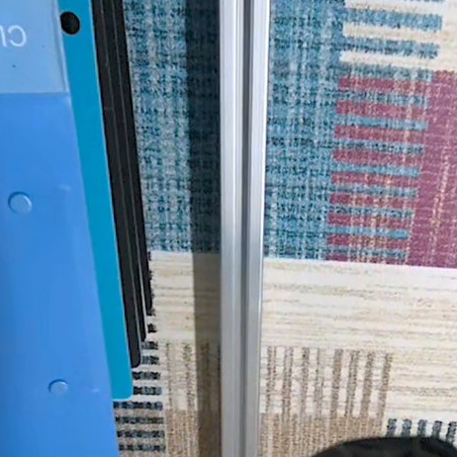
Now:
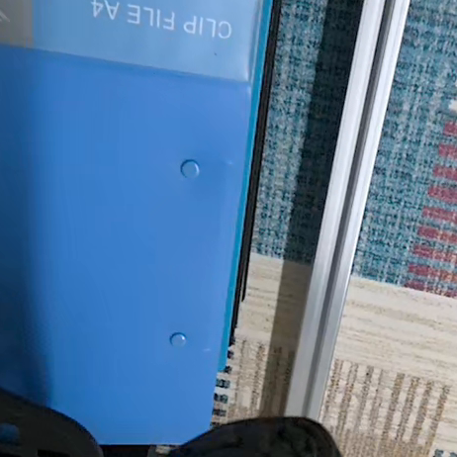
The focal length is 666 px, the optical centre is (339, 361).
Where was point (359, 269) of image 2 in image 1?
[274, 249]
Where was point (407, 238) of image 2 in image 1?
[319, 209]
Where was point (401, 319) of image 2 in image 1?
[328, 294]
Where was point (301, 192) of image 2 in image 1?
[196, 177]
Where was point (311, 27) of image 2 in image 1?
out of view
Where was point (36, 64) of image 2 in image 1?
out of view
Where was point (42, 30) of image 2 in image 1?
out of view
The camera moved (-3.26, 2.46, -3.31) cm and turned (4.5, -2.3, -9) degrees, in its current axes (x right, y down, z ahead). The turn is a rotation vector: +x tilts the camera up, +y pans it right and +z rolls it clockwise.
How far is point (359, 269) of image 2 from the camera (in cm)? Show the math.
Match in image 1: (274, 249)
Lens distortion: small, but non-square pixels can throw off triangulation
Depth by eye ≈ 51.8 cm
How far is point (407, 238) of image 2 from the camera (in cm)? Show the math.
Match in image 1: (319, 209)
Lens distortion: small, but non-square pixels can throw off triangulation
Depth by eye ≈ 50.4 cm
